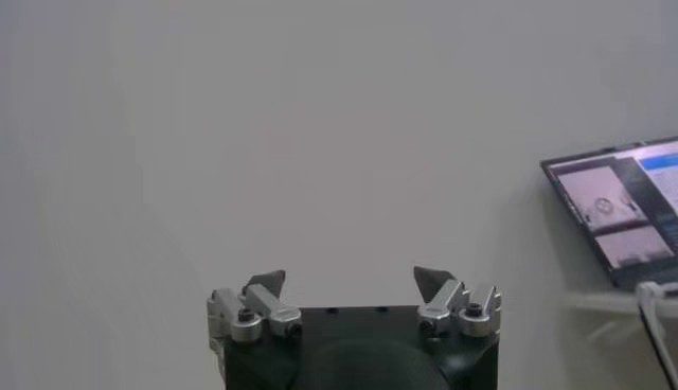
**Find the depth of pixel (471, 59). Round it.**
About 73 cm.

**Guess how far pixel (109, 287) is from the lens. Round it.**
61 cm.

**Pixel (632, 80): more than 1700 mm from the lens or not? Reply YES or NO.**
NO.

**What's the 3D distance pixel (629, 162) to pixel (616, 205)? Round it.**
Straight line: 11 cm.

